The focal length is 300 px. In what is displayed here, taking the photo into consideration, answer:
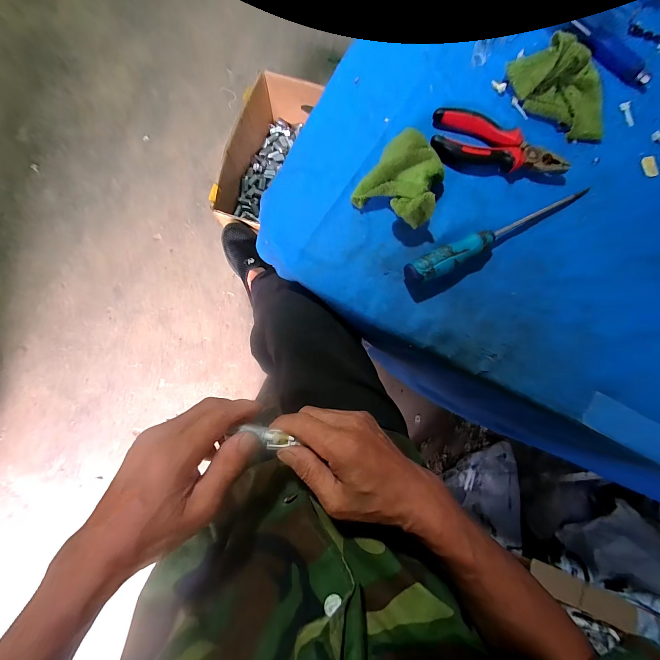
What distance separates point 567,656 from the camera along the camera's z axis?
237 mm

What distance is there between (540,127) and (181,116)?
108.0cm

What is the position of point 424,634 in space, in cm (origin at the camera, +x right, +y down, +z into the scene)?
(8.0, 25.7, 25.7)

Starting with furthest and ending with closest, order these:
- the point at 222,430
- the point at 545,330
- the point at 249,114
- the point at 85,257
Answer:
the point at 85,257 → the point at 249,114 → the point at 545,330 → the point at 222,430

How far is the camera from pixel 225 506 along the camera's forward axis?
1.137 ft

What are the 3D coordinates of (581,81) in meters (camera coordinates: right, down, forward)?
(0.301, -0.297, 0.364)

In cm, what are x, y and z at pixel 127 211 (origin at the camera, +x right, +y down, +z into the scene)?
(-65.4, -38.3, 98.4)

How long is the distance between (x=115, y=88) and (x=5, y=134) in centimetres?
36.9

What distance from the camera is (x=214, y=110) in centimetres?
100.9

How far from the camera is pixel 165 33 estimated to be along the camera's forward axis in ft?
3.350

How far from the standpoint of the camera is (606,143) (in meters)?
0.367

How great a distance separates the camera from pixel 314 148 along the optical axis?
353mm

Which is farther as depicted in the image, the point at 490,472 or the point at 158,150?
the point at 158,150

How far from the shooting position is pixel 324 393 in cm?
36.2

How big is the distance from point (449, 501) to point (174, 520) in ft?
0.733

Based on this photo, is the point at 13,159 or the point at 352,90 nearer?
the point at 352,90

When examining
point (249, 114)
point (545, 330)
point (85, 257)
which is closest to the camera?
point (545, 330)

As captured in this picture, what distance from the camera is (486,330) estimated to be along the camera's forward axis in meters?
0.343

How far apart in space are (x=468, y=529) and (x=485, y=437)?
0.787 meters

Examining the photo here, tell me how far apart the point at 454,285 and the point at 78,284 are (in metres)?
1.100

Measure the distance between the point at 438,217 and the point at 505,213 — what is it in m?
0.078

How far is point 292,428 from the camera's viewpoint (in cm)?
26.4

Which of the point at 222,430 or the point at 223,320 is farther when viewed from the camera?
the point at 223,320
